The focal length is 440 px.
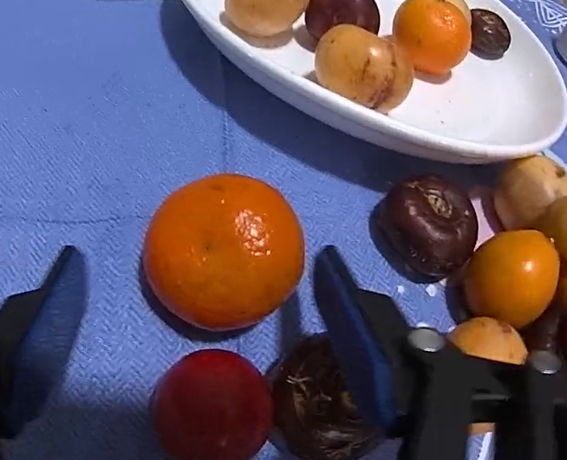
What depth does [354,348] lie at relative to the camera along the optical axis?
93mm

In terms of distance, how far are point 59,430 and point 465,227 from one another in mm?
154

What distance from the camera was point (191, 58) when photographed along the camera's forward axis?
0.20 metres

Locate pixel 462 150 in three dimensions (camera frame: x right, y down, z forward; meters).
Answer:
(0.071, -0.028, 0.158)

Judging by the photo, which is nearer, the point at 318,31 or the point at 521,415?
the point at 521,415

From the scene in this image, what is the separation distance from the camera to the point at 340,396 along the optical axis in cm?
11.2

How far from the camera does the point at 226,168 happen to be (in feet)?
0.56

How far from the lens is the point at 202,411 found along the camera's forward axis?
0.323 ft

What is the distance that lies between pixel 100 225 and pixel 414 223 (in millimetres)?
112

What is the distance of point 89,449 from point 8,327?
0.179ft

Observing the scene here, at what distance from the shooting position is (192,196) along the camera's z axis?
0.385ft

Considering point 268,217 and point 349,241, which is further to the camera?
point 349,241

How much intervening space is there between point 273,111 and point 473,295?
11.9 cm

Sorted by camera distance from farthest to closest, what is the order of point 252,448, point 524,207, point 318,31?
1. point 318,31
2. point 524,207
3. point 252,448

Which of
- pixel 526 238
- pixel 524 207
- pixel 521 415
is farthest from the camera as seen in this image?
pixel 524 207

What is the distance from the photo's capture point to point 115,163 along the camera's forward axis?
15.8 cm

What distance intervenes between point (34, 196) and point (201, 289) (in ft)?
0.26

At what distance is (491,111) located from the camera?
231 mm

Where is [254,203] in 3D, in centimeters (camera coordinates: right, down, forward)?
(-0.8, -0.7, 11.7)

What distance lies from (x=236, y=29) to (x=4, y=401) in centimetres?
20.1

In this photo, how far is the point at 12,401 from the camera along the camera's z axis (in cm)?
6.1

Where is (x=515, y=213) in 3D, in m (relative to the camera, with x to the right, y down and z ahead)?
(0.105, -0.002, 0.176)

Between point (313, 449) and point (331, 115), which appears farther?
point (331, 115)
